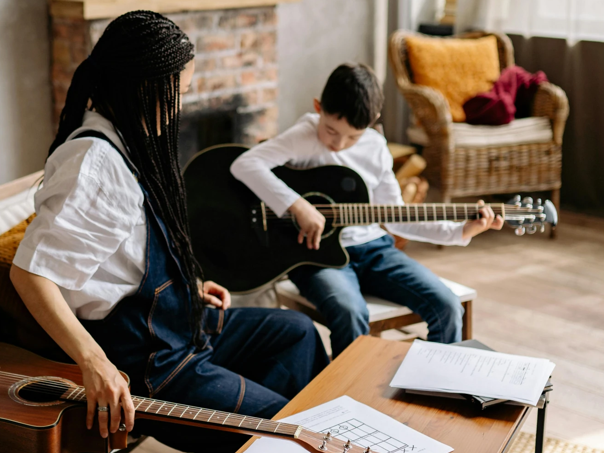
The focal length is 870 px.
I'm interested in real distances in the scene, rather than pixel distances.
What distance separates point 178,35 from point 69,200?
36 cm

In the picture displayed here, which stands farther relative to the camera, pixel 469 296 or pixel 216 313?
pixel 469 296

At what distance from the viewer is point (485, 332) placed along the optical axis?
2.92 metres

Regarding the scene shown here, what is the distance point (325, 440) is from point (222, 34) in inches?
104

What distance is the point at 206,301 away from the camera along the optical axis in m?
1.81

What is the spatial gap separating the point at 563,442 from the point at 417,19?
287cm

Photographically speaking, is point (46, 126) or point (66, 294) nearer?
point (66, 294)

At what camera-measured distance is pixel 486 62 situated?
159 inches

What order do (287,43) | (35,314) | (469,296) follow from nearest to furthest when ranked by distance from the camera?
(35,314) < (469,296) < (287,43)

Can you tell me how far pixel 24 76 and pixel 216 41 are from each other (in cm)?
81

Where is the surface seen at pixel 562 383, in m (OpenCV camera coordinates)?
(0.75, 0.46, 2.59)

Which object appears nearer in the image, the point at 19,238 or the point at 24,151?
the point at 19,238

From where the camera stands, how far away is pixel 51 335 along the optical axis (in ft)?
4.51

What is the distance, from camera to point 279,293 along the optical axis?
230cm

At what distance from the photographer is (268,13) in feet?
12.6

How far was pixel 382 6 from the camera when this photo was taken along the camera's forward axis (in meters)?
4.60

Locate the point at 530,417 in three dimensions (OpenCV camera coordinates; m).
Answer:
(0.63, 0.53, 2.45)

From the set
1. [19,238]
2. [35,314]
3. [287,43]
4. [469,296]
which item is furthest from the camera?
[287,43]

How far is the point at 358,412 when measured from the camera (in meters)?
1.49

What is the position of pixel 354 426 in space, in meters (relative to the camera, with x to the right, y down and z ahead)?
(0.09, 0.33, 1.43)

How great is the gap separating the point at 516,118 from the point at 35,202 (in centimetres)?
294

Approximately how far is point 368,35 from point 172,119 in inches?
125

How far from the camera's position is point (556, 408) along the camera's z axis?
2445 millimetres
